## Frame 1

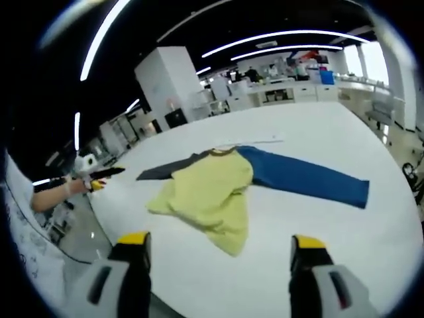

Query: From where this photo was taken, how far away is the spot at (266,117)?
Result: 73.5 cm
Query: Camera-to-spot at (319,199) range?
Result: 23.5 cm
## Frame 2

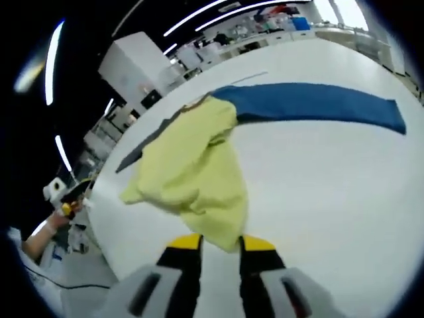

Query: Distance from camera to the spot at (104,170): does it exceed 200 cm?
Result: no
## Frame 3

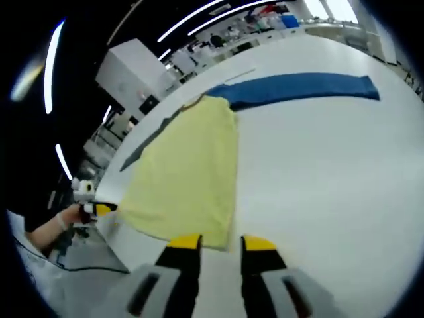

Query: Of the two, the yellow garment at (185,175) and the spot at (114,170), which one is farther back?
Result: the spot at (114,170)
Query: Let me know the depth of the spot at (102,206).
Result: 28.1 cm
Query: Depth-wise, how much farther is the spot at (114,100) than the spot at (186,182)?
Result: 211.3 cm
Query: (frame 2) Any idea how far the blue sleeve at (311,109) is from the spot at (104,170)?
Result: 144.3 cm
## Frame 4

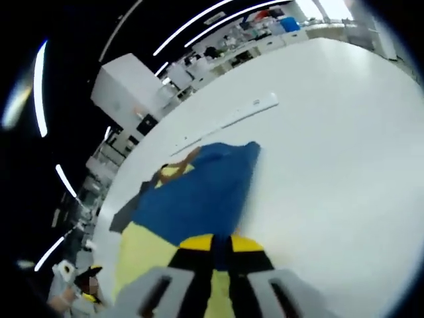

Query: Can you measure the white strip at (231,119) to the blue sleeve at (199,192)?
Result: 16.6 cm
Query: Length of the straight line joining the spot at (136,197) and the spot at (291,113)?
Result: 45.3 cm
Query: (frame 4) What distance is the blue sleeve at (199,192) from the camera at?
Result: 17.7 cm
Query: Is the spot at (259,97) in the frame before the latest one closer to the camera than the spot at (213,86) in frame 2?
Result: yes
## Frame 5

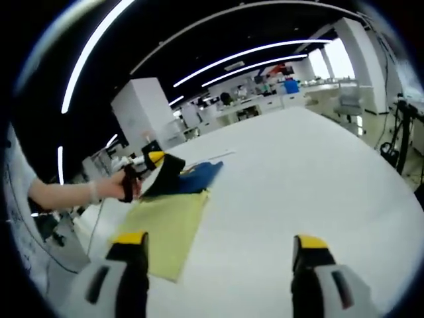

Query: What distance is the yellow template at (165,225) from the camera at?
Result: 30.4 cm
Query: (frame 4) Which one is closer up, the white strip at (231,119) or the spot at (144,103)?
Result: the white strip at (231,119)
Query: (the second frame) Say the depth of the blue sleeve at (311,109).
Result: 15.4 cm
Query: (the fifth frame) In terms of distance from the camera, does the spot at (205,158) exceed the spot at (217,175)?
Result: yes
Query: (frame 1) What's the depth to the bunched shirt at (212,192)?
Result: 37.4 cm
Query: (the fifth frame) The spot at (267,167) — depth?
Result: 34.6 cm
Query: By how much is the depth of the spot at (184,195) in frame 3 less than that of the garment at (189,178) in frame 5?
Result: 28.5 cm
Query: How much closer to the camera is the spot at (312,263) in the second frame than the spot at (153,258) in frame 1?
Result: 17.9 cm
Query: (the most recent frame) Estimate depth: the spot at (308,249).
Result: 6.8 cm
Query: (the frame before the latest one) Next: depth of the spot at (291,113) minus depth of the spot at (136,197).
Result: -20.3 cm
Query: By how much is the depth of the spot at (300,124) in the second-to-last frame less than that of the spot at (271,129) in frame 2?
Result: 2.4 cm
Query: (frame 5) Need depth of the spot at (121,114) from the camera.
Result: 259.5 cm
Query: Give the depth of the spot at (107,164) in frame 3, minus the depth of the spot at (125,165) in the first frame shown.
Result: 317.4 cm
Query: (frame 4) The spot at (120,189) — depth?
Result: 66.4 cm
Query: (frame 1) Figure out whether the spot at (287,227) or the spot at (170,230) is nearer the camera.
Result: the spot at (287,227)
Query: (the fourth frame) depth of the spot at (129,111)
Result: 220.2 cm
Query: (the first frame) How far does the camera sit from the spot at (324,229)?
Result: 18.2 cm
